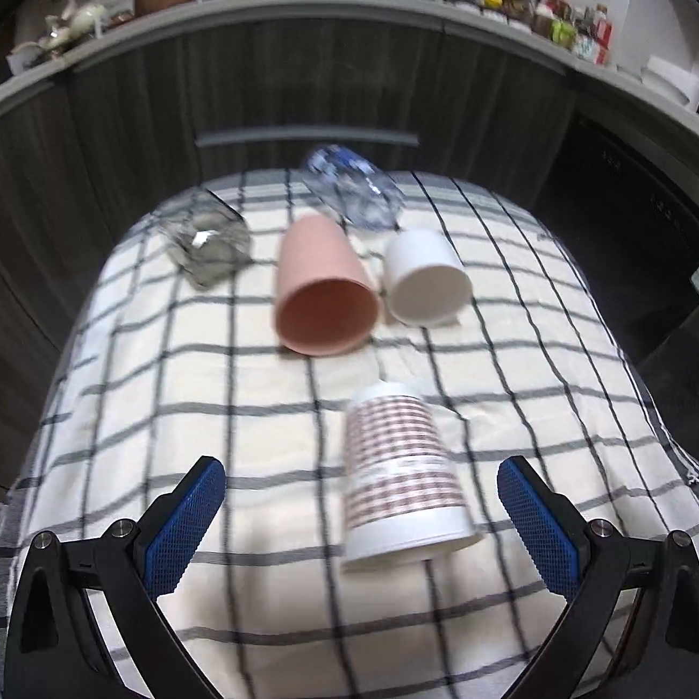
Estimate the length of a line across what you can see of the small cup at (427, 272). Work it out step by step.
Physical size ≈ 8.1 cm
Edge pixels: (427, 229), (427, 327)
Size in pixels = 327 - 229 = 98 px
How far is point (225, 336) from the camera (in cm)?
24.6
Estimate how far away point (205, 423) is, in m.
0.206
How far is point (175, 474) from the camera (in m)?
0.183
